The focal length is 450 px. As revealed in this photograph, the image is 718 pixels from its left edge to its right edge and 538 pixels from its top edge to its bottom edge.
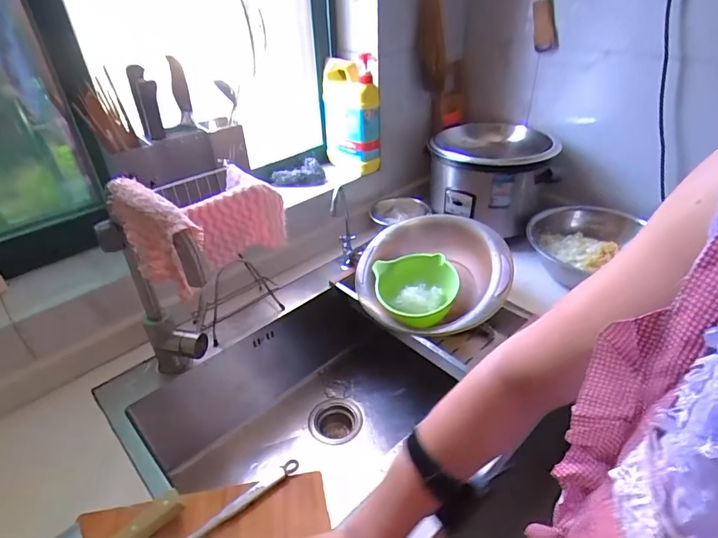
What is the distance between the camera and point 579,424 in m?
0.286

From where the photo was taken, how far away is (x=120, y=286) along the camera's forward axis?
77.3 cm

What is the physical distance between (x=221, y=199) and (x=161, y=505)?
1.304ft

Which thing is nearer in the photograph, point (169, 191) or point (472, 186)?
point (169, 191)

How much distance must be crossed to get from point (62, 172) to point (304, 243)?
52.2 cm

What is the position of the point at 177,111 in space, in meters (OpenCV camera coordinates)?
(-0.318, -0.276, 0.780)

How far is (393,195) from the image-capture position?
1.149 metres

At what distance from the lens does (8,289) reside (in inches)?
29.03

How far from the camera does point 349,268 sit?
3.181 feet

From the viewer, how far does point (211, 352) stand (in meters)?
0.811

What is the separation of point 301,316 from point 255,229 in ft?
0.859

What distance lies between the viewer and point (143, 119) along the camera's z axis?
2.525ft

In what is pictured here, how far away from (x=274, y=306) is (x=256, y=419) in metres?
0.234

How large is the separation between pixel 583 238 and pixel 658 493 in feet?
2.750

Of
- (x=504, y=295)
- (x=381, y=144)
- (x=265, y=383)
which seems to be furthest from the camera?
(x=381, y=144)

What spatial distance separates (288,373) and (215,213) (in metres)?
0.426

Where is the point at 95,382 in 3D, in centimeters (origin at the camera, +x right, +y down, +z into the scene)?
(-43.5, 18.8, 73.7)

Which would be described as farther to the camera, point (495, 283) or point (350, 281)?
point (350, 281)

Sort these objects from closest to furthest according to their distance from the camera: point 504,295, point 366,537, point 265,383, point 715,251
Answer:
point 715,251, point 366,537, point 504,295, point 265,383

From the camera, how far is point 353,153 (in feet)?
3.457

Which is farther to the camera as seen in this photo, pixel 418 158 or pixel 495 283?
pixel 418 158

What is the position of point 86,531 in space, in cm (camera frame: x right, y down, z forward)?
(-32.5, 31.3, 53.3)

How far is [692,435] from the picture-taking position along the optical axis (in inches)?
7.26
